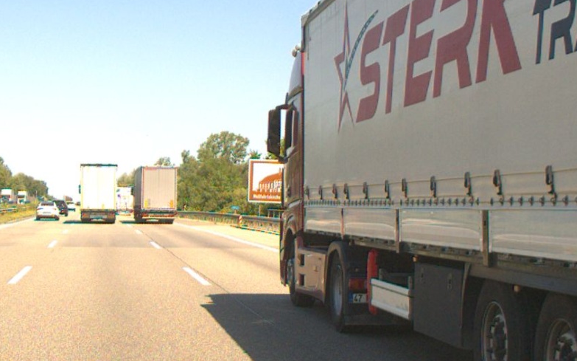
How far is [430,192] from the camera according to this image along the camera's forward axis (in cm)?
1077

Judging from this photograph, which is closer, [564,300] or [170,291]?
[564,300]

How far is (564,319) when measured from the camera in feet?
26.3

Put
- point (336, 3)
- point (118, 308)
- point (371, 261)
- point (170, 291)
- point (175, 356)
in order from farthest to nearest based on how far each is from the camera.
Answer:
1. point (170, 291)
2. point (118, 308)
3. point (336, 3)
4. point (371, 261)
5. point (175, 356)

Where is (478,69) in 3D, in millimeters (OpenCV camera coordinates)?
(1432, -806, 9314)

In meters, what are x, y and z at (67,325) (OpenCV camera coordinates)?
(-2.75, 1.72, 14.61)

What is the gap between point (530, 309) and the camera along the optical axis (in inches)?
339

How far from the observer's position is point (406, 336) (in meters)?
13.6

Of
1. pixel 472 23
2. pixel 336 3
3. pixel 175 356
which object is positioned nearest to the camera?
pixel 472 23

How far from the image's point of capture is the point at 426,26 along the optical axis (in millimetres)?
10651

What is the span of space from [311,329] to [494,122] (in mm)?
6188

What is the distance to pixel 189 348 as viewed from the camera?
12.5 meters

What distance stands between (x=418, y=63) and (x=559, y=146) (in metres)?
3.49

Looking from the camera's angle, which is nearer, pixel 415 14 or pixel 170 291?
pixel 415 14

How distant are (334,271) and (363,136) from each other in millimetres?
2352

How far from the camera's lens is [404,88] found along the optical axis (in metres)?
11.5

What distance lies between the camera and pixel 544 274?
8.04 metres

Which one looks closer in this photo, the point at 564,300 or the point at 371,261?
the point at 564,300

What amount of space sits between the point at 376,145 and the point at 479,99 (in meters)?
3.48

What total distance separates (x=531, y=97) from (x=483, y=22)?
1132 millimetres

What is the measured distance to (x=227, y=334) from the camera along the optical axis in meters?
13.9

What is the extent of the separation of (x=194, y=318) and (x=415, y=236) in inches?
218

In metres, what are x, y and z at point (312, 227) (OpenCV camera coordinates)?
(0.33, 0.61, 16.53)
